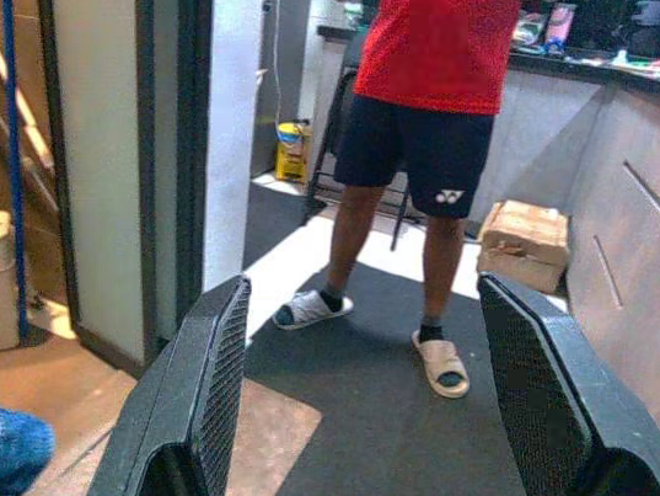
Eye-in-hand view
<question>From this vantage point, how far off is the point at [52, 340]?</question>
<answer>125.8 cm</answer>
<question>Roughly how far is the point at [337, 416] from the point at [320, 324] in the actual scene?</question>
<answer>34.7 cm</answer>
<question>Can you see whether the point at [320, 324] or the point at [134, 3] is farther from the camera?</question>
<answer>The point at [320, 324]</answer>
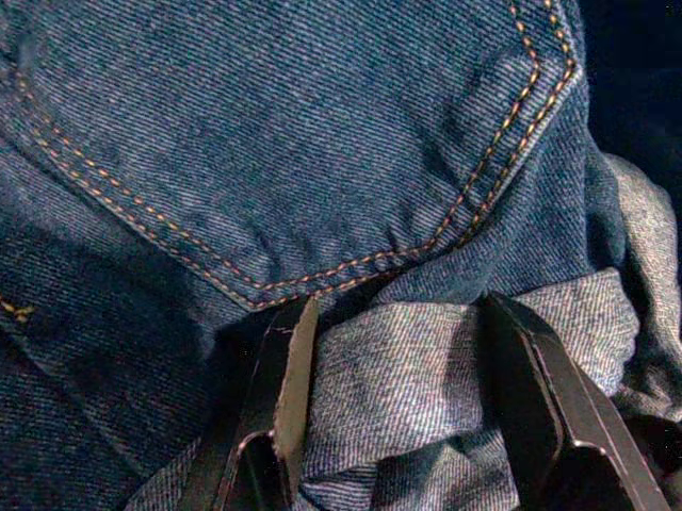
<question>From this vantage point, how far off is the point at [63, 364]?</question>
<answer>8.4 cm</answer>
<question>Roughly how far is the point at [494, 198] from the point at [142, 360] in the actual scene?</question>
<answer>8.3 cm</answer>
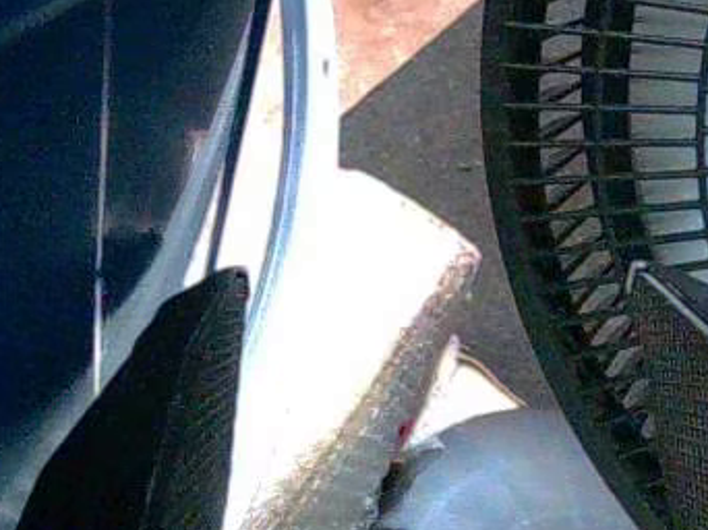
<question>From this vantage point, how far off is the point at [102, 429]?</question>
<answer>8.0 cm</answer>
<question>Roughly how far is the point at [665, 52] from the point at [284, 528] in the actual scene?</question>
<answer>23.5 cm</answer>
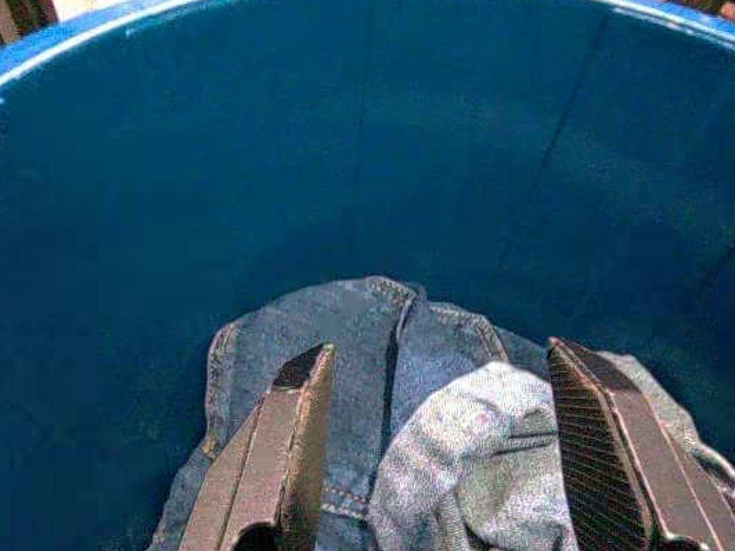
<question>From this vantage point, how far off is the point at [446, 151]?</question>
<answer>26.0 cm</answer>
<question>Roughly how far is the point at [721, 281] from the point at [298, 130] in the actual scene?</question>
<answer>19.5 cm</answer>
